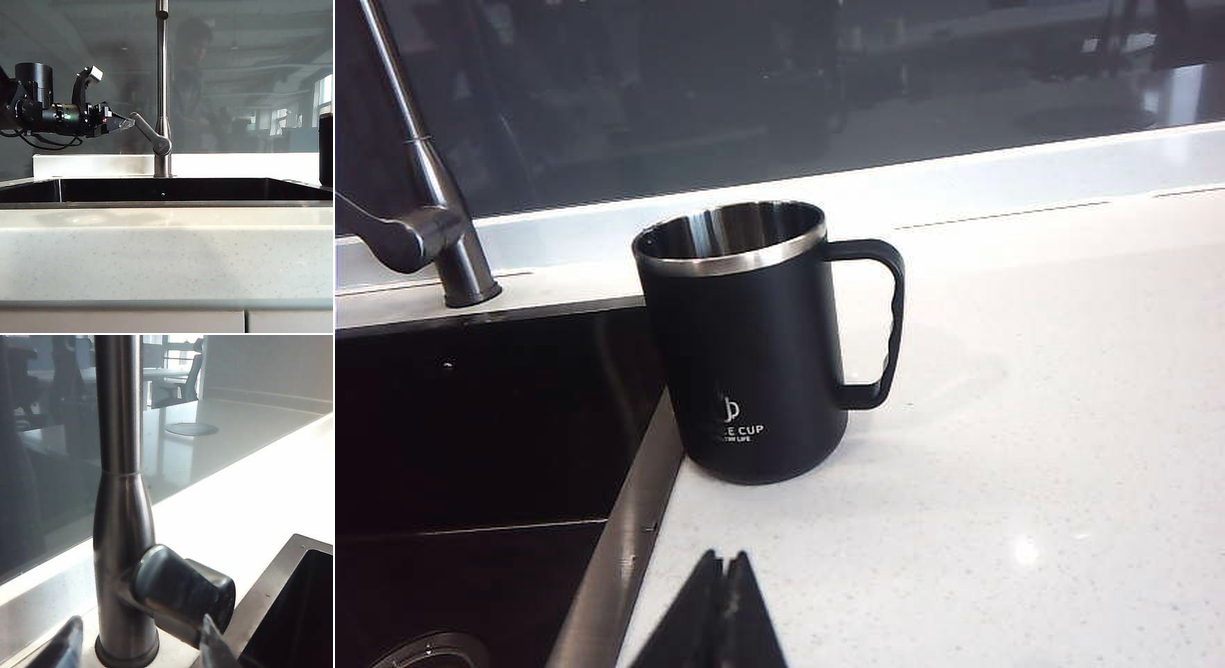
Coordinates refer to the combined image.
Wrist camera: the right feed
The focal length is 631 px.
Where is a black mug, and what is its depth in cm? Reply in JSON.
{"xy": [746, 357], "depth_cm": 25.2}
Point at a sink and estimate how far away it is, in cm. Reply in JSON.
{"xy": [620, 549], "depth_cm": 25.6}
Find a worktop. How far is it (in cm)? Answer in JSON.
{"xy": [1002, 461], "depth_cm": 27.9}
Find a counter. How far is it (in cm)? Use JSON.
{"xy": [1030, 461], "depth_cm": 27.7}
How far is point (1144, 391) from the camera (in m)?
0.312
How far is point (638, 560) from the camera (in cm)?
25.0
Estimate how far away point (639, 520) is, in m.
0.270
